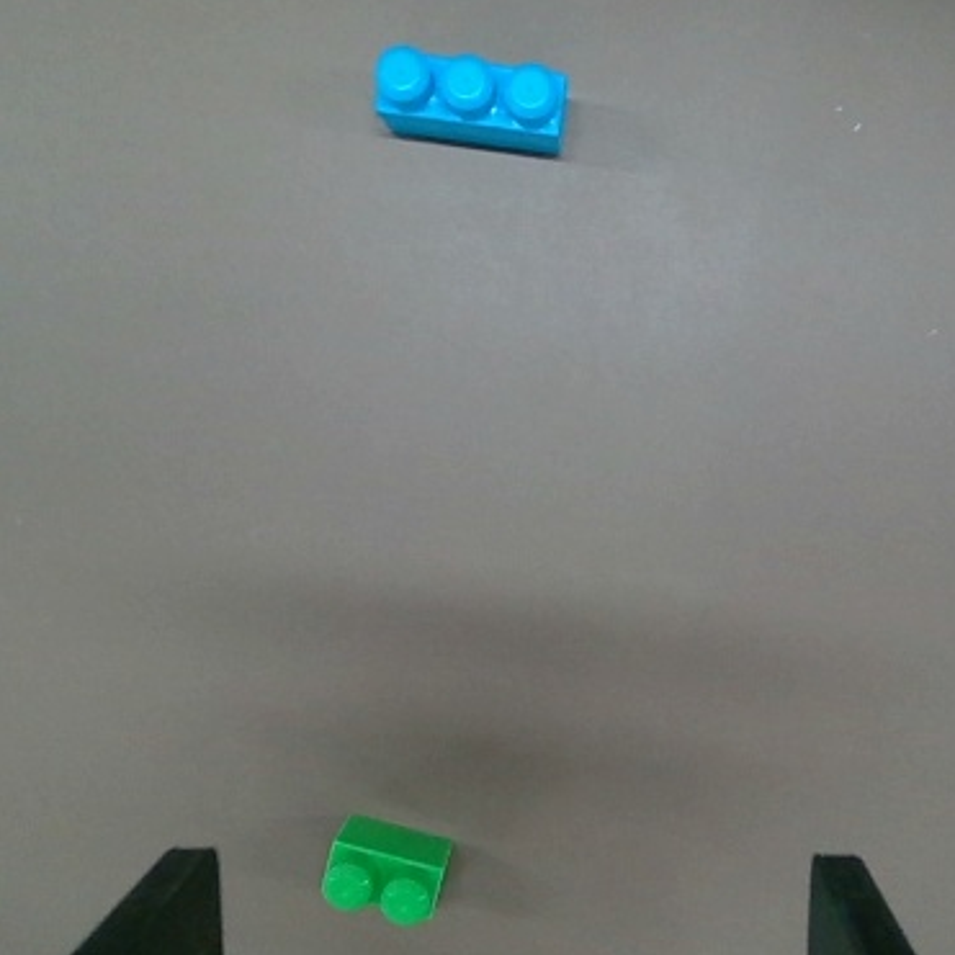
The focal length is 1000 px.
**How much is the width of the green brick located at (395, 866)? Roughly is fine. Tell me briefly.**
That'd be about 4 cm.

**How long is the blue brick located at (474, 101) in reality? Roughly is fine. Tell me briefly.**
10 cm.

**How broad is the blue brick located at (474, 101)? Roughly is fine. Tell me briefly.**
4 cm or so.

**Check the length of the green brick located at (395, 866). Roughly is fine. Tell me briefly.**
Probably 6 cm.

**Please determine how far apart the green brick located at (395, 866) and the blue brick located at (474, 101) are. Roughly is fine. Tell me briefly.**
I'd say 40 cm.

